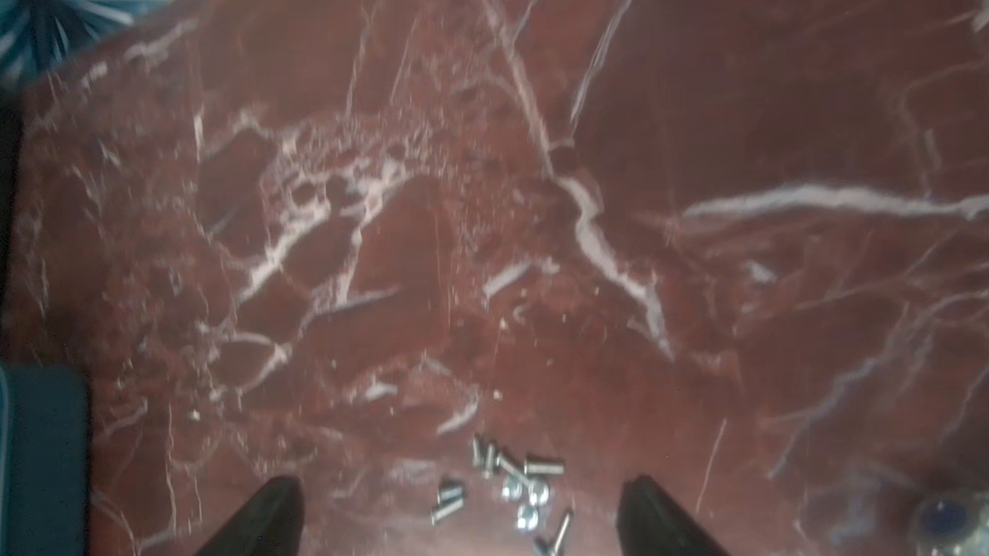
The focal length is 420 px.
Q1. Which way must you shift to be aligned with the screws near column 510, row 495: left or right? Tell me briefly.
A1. Right.

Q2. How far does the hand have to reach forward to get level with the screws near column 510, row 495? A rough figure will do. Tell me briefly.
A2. Approximately 10 cm.

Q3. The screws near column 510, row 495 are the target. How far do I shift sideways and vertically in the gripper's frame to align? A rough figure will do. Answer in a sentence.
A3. It's 3 cm right and 14 cm down.

